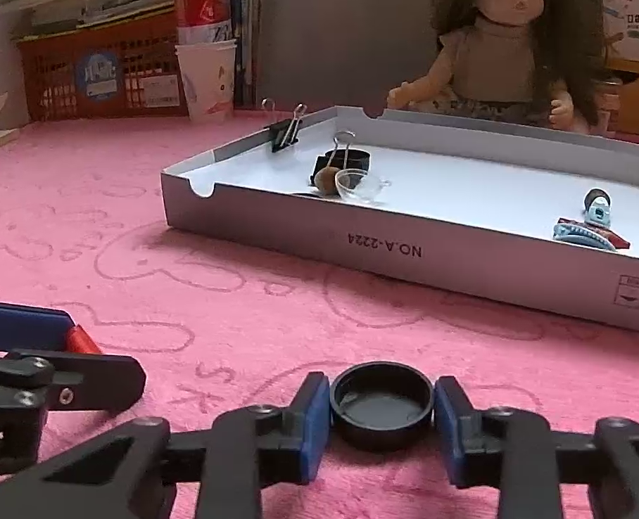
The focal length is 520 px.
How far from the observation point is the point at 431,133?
0.440 meters

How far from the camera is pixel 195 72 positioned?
587 mm

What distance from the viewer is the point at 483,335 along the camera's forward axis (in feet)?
0.682

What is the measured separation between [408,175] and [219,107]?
0.318m

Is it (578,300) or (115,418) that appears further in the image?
(578,300)

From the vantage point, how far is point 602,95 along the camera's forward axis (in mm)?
450

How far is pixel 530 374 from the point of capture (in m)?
0.184

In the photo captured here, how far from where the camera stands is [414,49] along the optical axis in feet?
1.857

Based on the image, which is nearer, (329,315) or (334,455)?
(334,455)

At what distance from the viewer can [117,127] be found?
63.8cm

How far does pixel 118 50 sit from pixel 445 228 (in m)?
0.648

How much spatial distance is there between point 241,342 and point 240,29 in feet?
1.741

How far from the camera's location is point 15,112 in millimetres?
766

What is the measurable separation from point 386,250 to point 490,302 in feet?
0.177

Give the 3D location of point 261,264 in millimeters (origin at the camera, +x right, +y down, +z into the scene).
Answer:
(-30, 2, 271)

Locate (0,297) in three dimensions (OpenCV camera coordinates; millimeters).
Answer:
(-179, 21, 253)

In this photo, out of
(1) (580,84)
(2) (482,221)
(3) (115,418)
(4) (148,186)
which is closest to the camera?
(3) (115,418)
